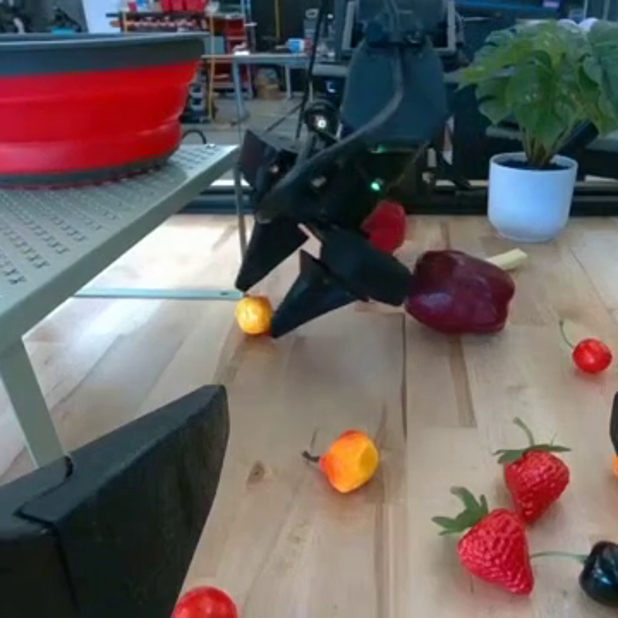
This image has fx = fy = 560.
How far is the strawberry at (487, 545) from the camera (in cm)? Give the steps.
Physical span: about 3.1 cm
Edges: (472, 573), (506, 510)
Span in pixels = sqrt((506 - 472)^2 + (573 - 510)^2) = 72 px
Distance from the camera = focal length * physical span / span in pixels = 560 * 3.1 / 72 = 24.1 cm
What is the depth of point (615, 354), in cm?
43.2
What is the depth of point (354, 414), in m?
0.36
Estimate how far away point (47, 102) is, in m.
0.32
